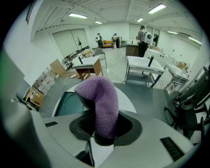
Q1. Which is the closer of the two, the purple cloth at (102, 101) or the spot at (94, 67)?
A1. The purple cloth at (102, 101)

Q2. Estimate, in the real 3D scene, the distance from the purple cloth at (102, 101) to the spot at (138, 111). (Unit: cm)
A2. 92.0 centimetres

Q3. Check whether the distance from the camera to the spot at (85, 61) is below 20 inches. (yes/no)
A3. No

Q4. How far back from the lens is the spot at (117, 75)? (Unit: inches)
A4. 67.6 inches

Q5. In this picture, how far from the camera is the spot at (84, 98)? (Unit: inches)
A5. 3.0 inches

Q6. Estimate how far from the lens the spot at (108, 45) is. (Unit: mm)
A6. 4140 millimetres

